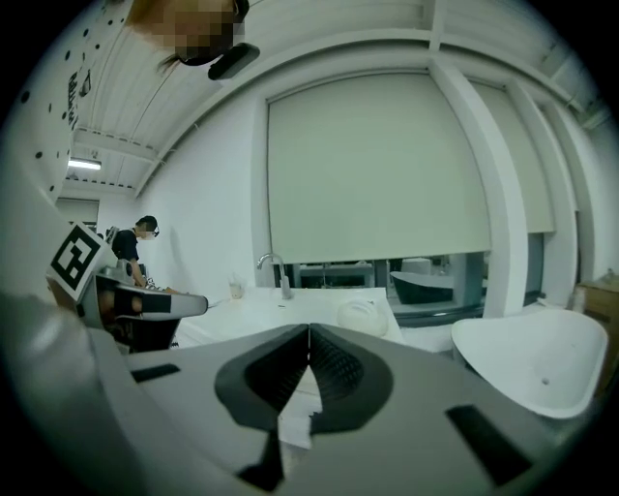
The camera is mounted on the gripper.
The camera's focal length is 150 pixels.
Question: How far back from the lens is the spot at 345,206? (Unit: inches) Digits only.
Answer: 35

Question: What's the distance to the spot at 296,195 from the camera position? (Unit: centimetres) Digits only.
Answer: 99

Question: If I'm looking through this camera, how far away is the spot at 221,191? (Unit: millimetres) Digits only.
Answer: 996

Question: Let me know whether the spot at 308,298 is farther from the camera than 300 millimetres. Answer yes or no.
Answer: Yes.

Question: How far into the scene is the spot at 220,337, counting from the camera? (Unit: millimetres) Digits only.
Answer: 363

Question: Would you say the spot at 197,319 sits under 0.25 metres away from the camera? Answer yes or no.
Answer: No.

